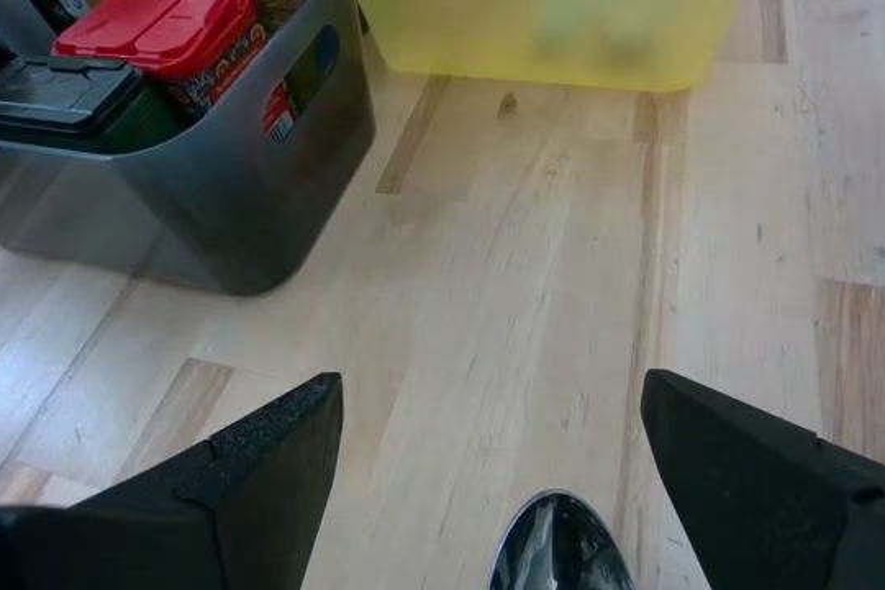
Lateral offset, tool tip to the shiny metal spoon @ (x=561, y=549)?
Right by 1.8 centimeters.
